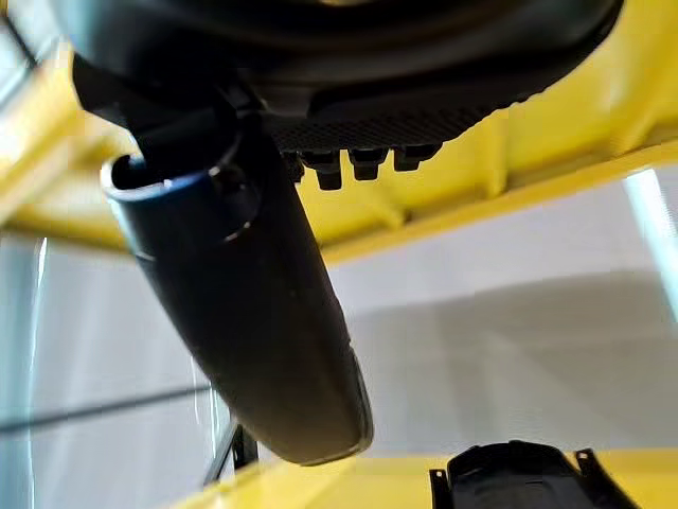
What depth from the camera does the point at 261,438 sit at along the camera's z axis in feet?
0.302

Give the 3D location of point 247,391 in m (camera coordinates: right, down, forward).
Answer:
(-0.023, 0.031, 0.079)

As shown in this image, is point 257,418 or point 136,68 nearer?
point 136,68

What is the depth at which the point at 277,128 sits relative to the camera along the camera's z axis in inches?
2.62

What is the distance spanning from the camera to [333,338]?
0.078 meters

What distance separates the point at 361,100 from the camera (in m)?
0.057

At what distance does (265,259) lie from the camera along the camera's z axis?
6.3 centimetres

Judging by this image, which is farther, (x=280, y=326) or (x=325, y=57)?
(x=280, y=326)

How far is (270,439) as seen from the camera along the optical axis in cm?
9.2

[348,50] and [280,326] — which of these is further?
[280,326]

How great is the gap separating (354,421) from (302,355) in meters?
0.033

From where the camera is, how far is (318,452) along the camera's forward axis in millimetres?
98

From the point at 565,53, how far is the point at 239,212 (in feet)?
0.188

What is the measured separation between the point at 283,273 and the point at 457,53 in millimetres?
47

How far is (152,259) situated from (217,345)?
0.023 metres

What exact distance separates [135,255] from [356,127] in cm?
5.1

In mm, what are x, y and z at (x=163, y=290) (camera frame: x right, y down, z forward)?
(-35, 5, 64)

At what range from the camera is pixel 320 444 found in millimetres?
95

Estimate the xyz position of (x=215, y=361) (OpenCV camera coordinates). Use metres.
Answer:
(-0.028, 0.022, 0.073)

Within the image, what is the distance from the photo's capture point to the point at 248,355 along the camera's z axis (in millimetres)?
73
